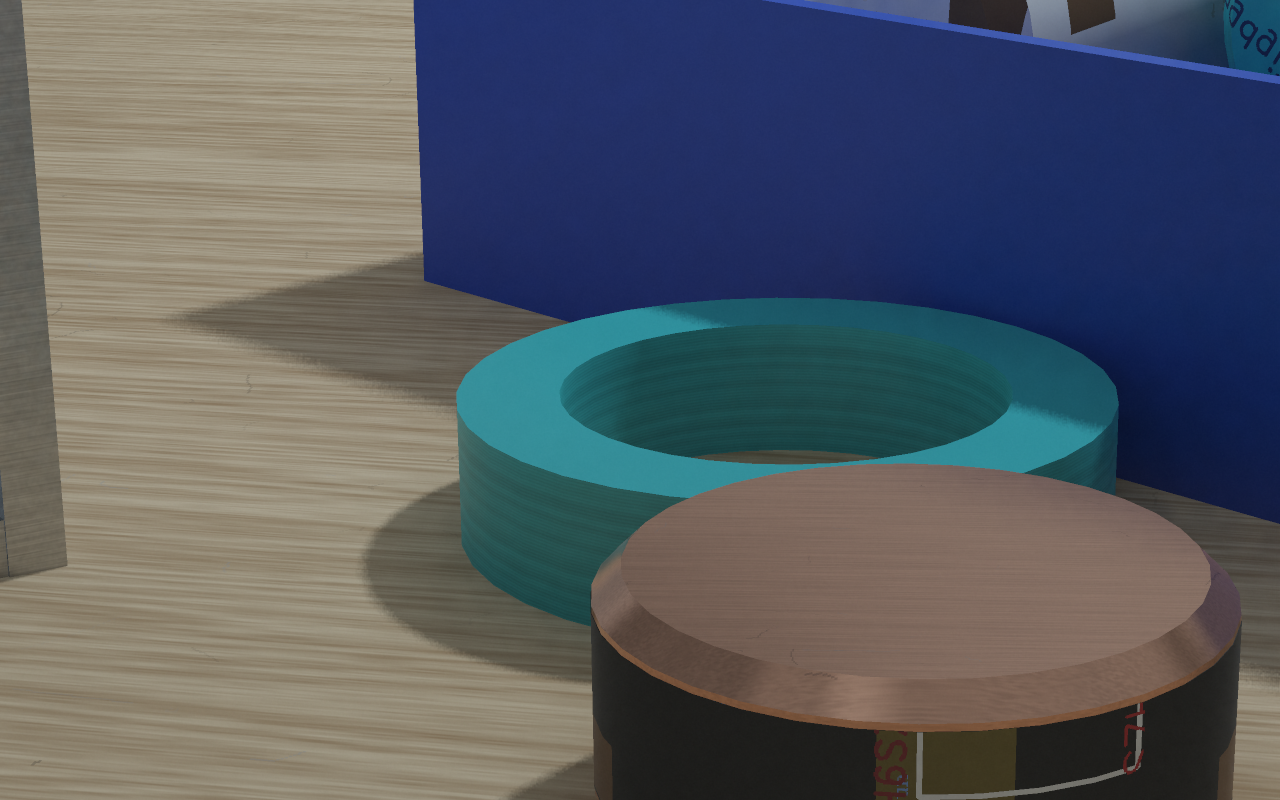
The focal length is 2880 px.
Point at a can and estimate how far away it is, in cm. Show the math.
Location: (913, 644)
Edges: (591, 631), (1240, 631)
Span in pixels = 1240 - 591 = 649 px
Actual span ≈ 8.2 cm
Distance = focal length · actual span / span in pixels = 2880 · 8.2 / 649 = 36.4 cm
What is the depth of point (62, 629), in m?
0.45
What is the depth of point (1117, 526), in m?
0.39
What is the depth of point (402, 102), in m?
0.82
